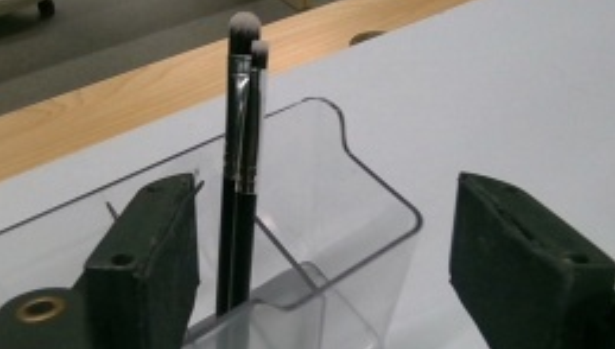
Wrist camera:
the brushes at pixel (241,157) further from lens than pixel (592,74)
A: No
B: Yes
A: No
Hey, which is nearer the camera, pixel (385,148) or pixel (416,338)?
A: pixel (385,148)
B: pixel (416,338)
B: pixel (416,338)
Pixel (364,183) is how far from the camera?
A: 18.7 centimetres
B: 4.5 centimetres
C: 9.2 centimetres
A: 18.7 centimetres
